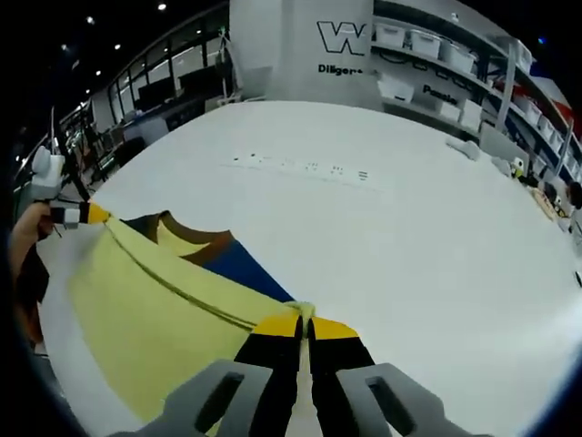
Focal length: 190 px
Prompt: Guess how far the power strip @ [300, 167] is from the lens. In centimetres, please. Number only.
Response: 30.4

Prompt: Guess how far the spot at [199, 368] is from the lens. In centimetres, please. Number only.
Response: 10.3

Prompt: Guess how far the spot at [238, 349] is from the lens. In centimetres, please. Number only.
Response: 11.7

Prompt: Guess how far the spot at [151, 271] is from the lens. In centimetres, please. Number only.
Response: 15.5

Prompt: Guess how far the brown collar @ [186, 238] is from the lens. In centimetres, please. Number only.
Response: 19.6

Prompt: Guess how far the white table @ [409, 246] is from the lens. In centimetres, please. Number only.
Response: 19.5

